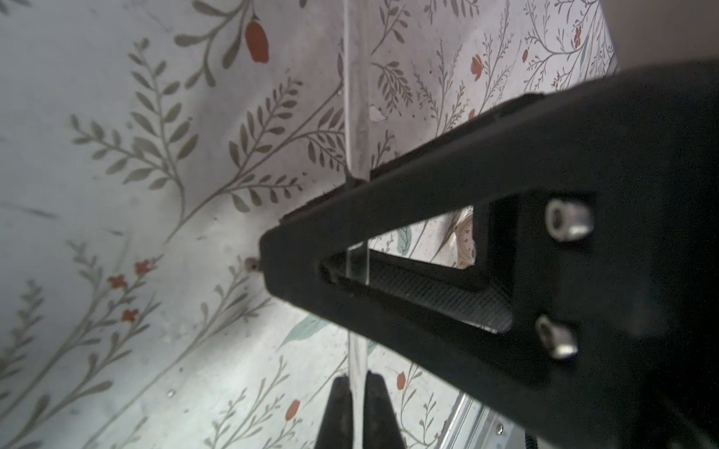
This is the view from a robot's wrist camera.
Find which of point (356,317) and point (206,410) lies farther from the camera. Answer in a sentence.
Between point (206,410) and point (356,317), the one that lies farther from the camera is point (206,410).
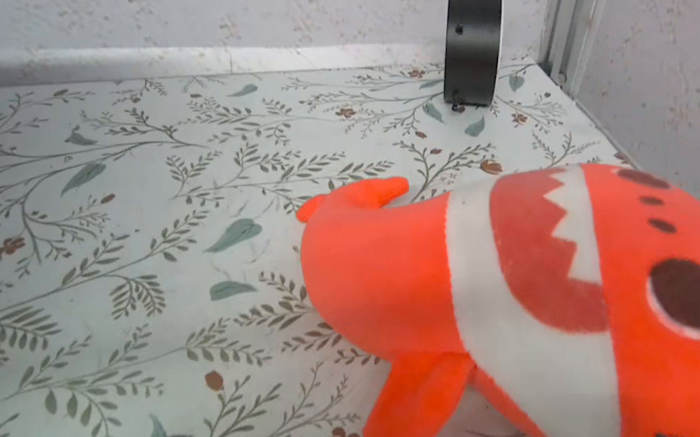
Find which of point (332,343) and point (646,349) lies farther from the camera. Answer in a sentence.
Between point (646,349) and point (332,343), the one that lies farther from the camera is point (332,343).
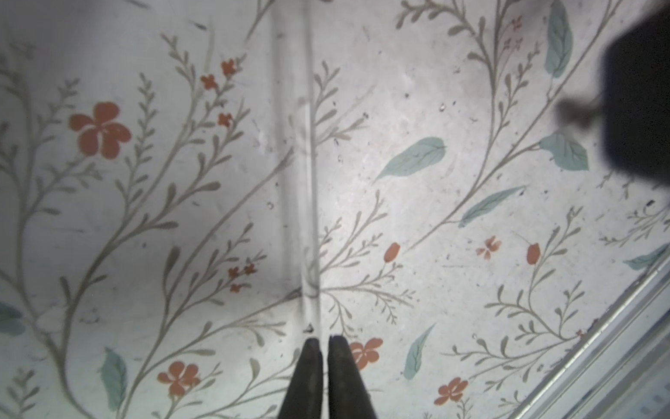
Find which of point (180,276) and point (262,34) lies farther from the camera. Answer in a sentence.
Between point (262,34) and point (180,276), the one that lies farther from the camera is point (180,276).
